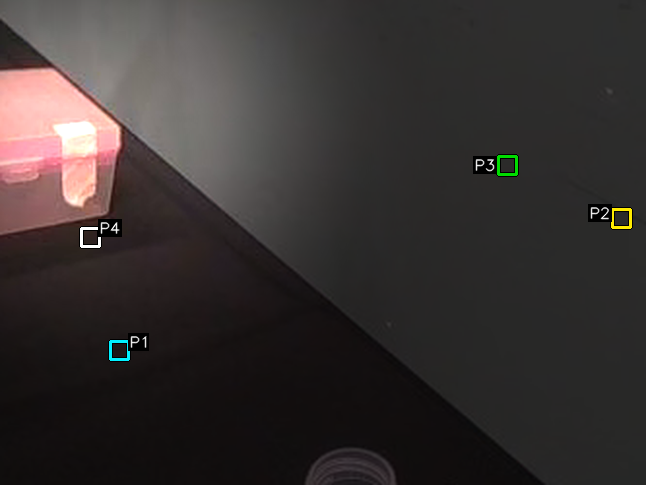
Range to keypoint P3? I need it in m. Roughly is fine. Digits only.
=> 0.73
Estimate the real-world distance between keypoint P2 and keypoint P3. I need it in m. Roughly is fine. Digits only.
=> 0.12
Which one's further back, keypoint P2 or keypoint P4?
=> keypoint P2
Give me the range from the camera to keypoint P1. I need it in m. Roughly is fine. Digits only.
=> 0.34
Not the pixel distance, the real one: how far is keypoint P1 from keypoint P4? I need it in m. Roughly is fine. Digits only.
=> 0.09
